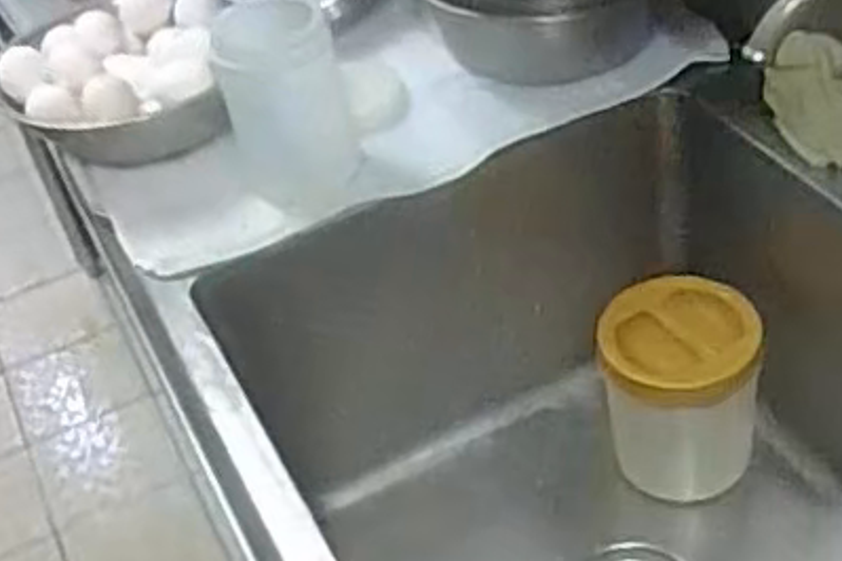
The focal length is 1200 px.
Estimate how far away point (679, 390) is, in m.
1.024
